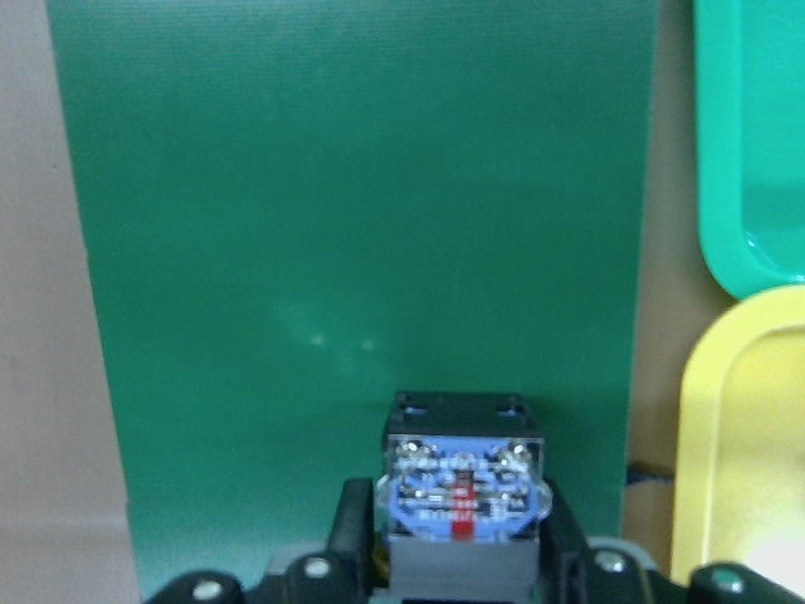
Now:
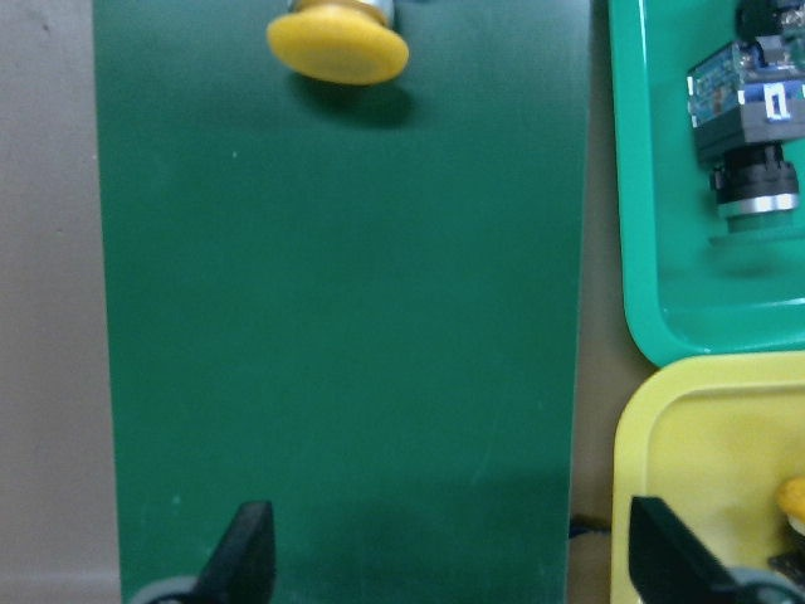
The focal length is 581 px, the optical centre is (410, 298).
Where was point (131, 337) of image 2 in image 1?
[122, 287]
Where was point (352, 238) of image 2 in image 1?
[366, 160]
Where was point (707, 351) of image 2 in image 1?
[800, 280]
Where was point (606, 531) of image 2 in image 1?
[669, 478]
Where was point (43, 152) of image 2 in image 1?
[28, 79]
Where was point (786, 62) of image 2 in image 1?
out of view
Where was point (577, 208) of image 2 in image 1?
[647, 109]
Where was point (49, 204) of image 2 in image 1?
[41, 138]
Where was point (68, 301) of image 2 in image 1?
[74, 244]
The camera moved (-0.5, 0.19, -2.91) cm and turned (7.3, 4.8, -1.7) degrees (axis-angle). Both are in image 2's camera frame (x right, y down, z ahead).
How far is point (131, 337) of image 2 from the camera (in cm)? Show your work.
Same point in image 1: (122, 287)
Lens distortion: small
With the camera's turn undone = (122, 287) rotated by (-7.3, -4.8, 1.7) degrees = (56, 353)
Disparity in x = 56 − 131 = -75 px
Pixels from centre = 56 − 410 = -354 px
Depth = (focal length × move right − pixels from centre × move ahead) ÷ disparity = (581 × (-0.5) − (-354) × (-2.91)) ÷ (-75) = (-290.5 − 1030.14) ÷ (-75) = -1320.64 ÷ (-75) = 17.6 cm
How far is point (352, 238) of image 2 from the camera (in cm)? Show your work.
Same point in image 1: (366, 160)
Lens distortion: small
With the camera's turn undone = (366, 160) rotated by (-7.3, -4.8, 1.7) degrees = (321, 233)
Disparity in x = 321 − 352 = -31 px
Pixels from centre = 321 − 410 = -89 px
Depth = (focal length × move right − pixels from centre × move ahead) ÷ disparity = (581 × (-0.5) − (-89) × (-2.91)) ÷ (-31) = (-290.5 − 258.99) ÷ (-31) = -549.49 ÷ (-31) = 17.7 cm
